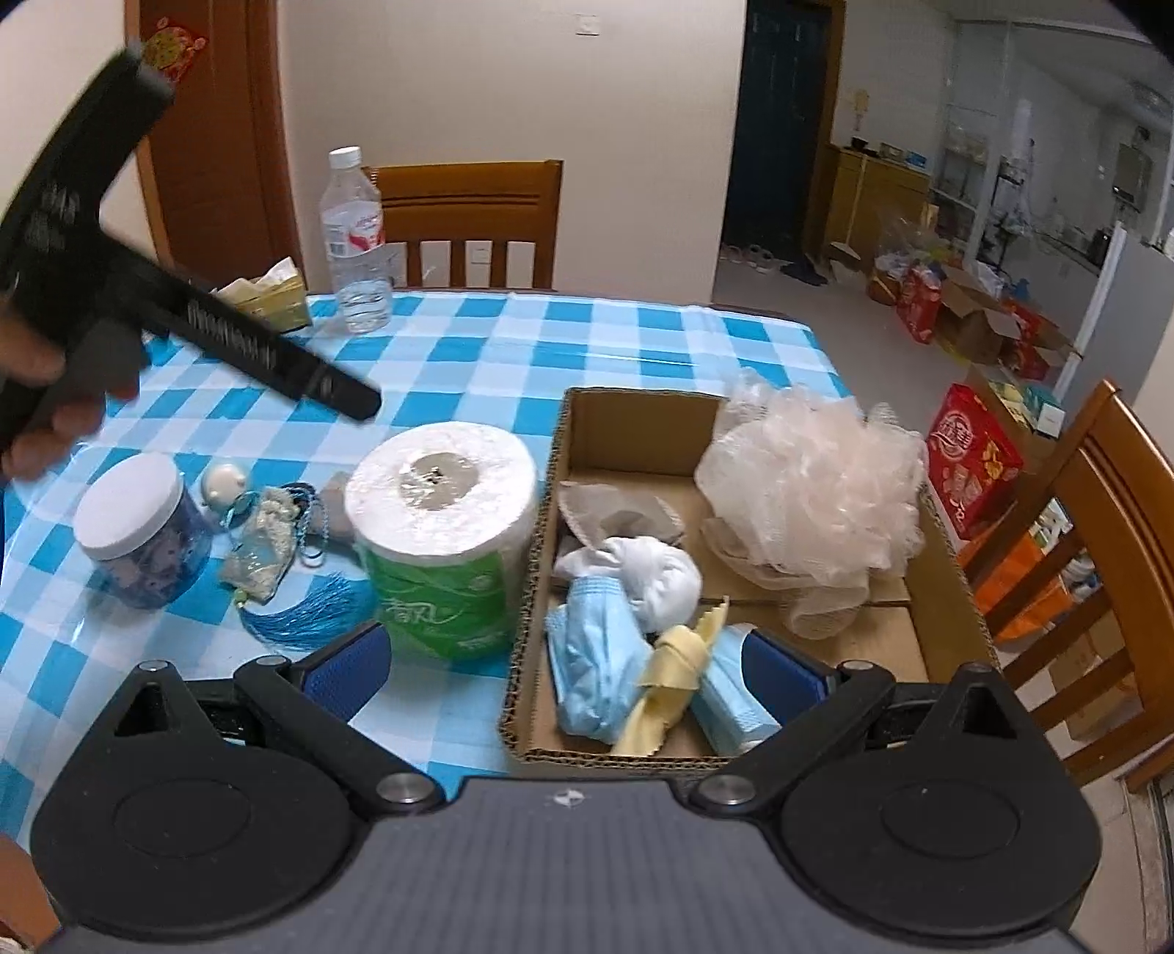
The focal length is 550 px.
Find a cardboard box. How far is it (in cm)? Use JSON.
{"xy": [945, 558], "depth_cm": 27.6}
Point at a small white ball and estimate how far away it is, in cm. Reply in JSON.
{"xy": [224, 480], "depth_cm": 34.5}
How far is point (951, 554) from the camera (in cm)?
27.2
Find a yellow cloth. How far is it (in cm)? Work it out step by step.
Position in the image: (666, 687)
Opposite edges: (646, 667), (698, 689)
Apparent size = √((698 − 646)² + (689 − 667)²) = 56 px
Real size ≈ 2.6 cm
Depth = focal length × real size / apparent size = 550 × 2.6 / 56 = 25.5 cm
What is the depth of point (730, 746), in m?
0.23
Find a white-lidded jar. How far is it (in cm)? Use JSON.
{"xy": [139, 528], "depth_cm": 27.0}
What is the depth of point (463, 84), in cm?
153.3
